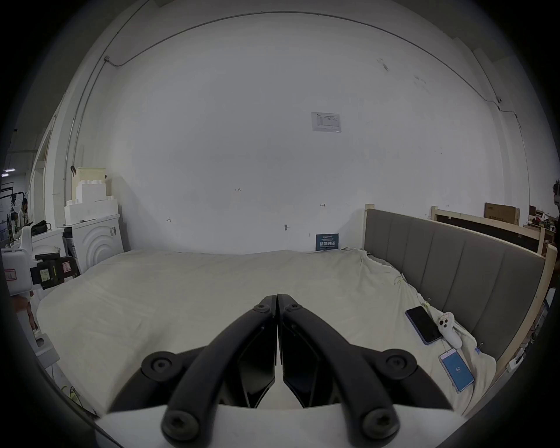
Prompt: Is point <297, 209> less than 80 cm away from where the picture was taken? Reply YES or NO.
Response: NO.

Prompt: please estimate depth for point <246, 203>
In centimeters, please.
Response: 117.9 cm.

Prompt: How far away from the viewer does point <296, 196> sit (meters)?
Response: 1.167 m.

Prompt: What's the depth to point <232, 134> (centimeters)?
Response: 109.1 cm.

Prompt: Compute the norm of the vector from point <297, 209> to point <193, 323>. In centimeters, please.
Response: 95.1 cm.

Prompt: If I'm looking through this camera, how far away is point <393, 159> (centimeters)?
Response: 109.8 cm.

